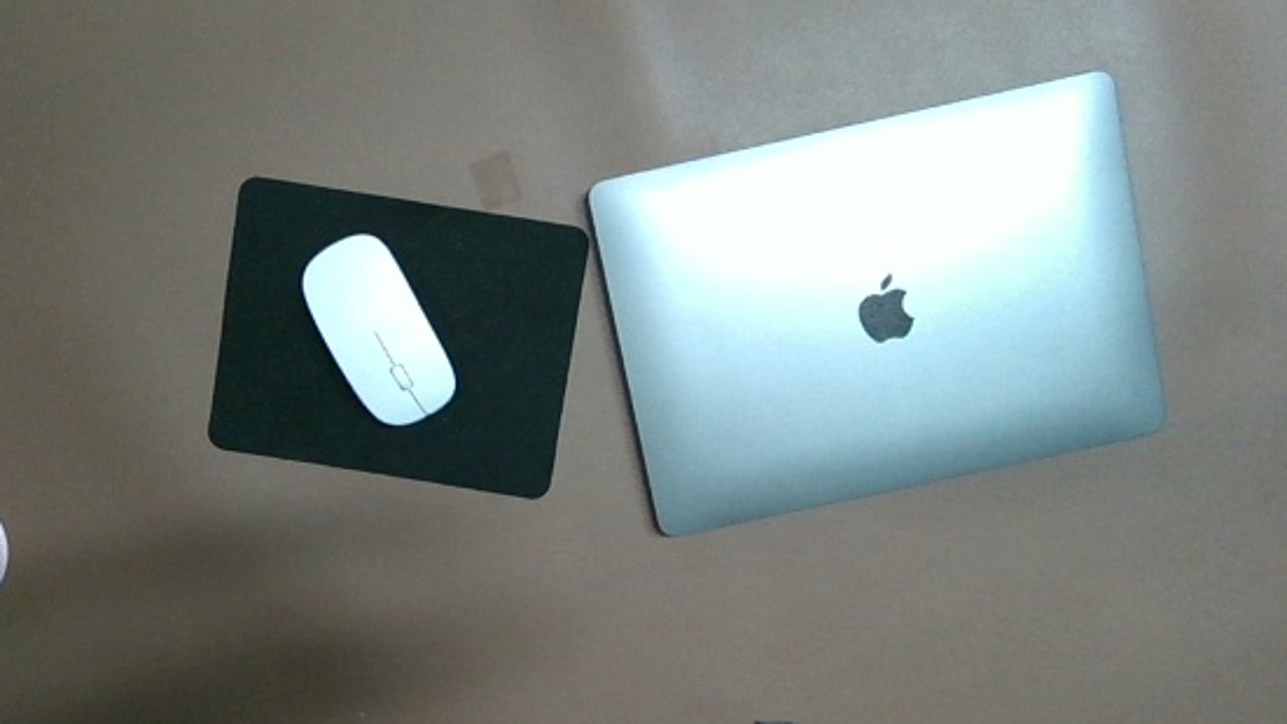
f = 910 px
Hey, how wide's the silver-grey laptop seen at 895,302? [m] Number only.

0.208

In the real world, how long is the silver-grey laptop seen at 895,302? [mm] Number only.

300

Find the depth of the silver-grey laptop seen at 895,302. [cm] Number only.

51.7

